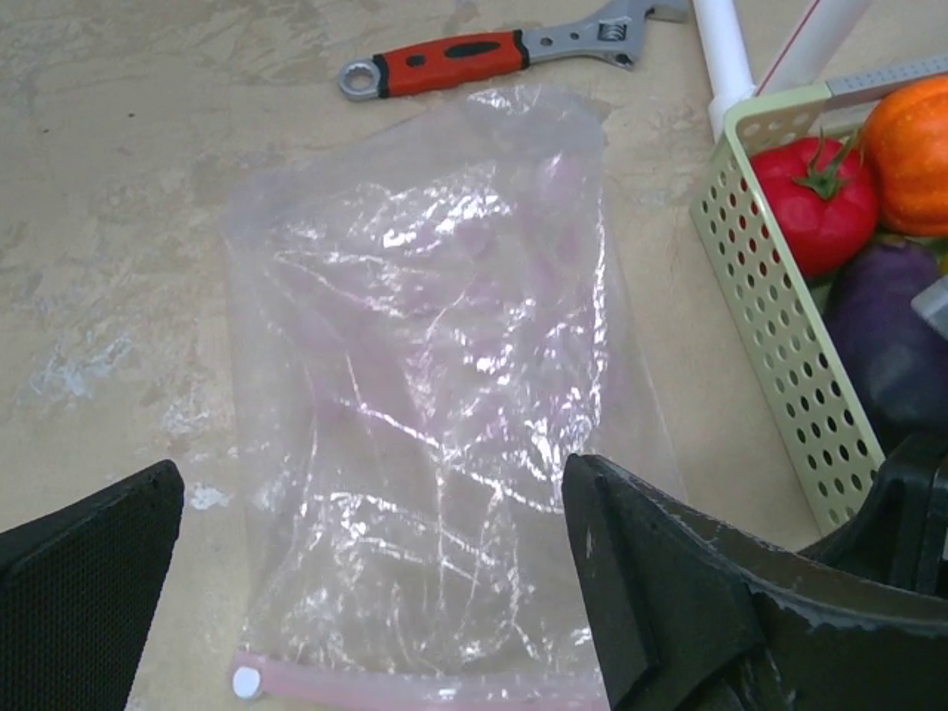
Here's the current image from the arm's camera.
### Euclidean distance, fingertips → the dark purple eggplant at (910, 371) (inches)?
11.7 inches

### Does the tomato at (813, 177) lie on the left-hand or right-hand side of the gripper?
right

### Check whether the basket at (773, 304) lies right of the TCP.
yes

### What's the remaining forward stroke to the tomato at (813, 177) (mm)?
223 millimeters

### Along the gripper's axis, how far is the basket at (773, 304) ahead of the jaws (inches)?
6.6 inches

